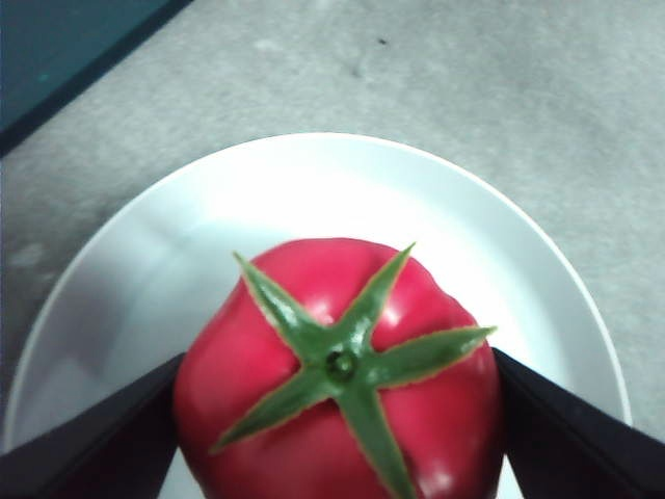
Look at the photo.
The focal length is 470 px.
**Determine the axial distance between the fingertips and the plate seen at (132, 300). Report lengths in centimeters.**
3.5 centimeters

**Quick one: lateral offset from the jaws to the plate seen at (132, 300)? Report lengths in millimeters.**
Left: 69 millimeters

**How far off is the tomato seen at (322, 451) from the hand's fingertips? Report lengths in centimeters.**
3.3 centimeters

